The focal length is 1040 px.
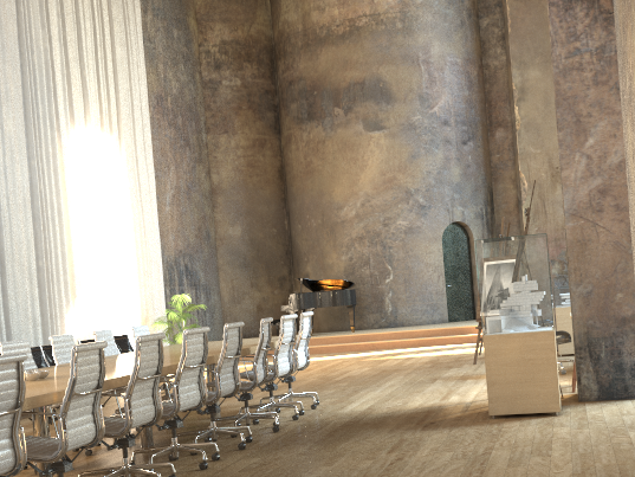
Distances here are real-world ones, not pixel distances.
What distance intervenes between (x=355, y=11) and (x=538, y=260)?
31.2 metres

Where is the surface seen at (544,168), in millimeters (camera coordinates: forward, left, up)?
(16622, -3550, 1073)

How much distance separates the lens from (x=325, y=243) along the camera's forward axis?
2434cm

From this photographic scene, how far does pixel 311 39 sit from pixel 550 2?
15075mm

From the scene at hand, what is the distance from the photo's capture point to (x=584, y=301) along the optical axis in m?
9.67

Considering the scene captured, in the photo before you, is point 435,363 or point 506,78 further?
point 506,78

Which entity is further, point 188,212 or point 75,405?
point 188,212

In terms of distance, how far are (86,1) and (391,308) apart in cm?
954

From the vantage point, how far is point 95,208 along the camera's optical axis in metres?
18.1

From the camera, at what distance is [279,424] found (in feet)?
31.4

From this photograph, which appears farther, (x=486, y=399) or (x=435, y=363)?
(x=435, y=363)

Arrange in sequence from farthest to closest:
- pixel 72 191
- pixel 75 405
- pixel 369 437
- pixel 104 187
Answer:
pixel 104 187 → pixel 72 191 → pixel 369 437 → pixel 75 405

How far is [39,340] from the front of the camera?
15.6m

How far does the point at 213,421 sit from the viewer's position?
8.44 meters

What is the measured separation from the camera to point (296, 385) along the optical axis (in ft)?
46.1

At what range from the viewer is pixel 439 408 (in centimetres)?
997

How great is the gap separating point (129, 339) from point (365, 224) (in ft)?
26.9

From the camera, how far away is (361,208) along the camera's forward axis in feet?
78.3

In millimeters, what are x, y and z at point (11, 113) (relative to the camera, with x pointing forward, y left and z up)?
(15560, 4584, 1867)

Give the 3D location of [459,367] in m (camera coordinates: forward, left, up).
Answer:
(14.83, -2.02, -1.85)

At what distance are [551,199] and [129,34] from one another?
8952 millimetres

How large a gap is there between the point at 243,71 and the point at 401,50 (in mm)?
4022

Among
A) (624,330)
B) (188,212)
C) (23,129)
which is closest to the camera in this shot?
(624,330)
